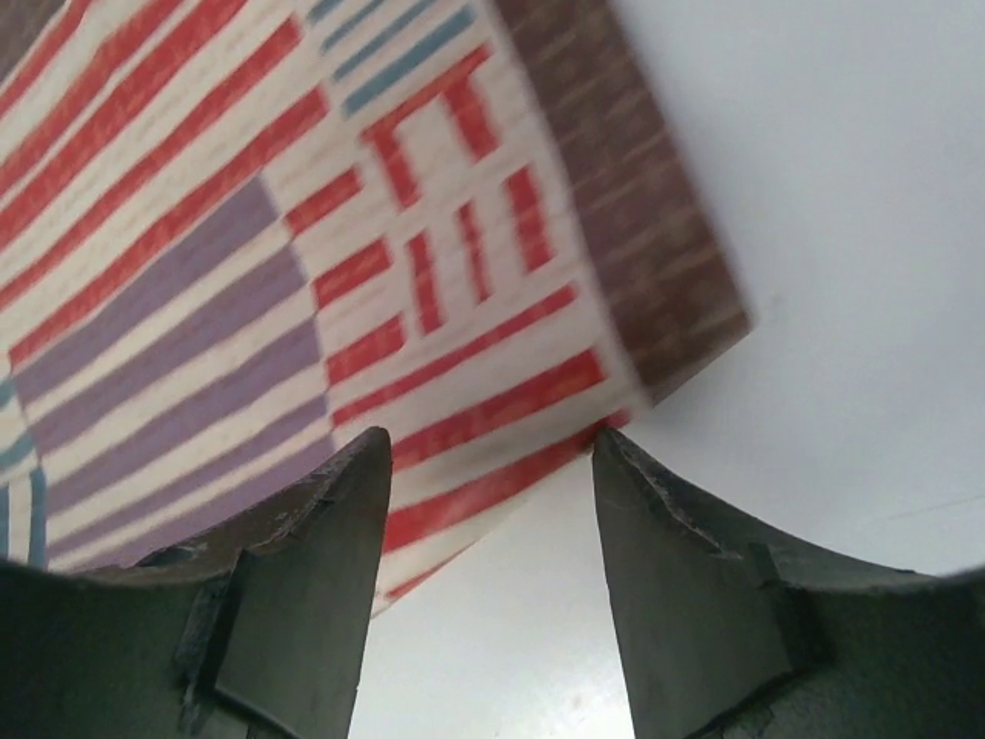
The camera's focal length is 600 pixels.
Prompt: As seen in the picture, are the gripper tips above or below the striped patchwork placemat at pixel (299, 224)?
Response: below

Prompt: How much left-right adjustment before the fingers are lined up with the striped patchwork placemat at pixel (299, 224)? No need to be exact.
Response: left 6 centimetres

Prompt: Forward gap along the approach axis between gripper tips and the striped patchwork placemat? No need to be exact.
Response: 8 centimetres

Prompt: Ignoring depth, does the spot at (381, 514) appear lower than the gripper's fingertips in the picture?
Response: yes

